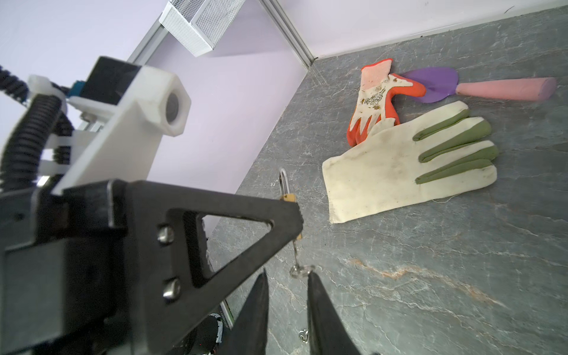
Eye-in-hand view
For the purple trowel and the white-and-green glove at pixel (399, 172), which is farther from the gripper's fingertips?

the purple trowel

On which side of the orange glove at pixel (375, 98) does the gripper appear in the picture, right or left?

left

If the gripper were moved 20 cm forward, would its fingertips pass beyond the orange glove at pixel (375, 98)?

no

